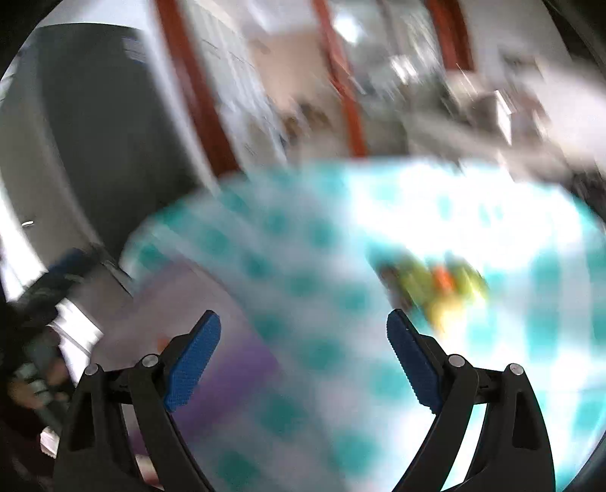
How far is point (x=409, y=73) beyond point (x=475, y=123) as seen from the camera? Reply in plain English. It's 35.4 cm deeper.
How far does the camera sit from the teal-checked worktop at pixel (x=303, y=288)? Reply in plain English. That's 46.6 cm.
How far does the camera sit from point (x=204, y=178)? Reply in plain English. 123.1 cm or so.
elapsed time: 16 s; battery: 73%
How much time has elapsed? 16 seconds
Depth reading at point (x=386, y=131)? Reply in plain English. The camera is 127.5 cm from point (x=386, y=131).
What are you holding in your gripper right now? Nothing, it's empty.
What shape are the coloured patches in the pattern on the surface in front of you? They look roughly square, like a checked pattern.
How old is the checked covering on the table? I can't tell its age from the photo.
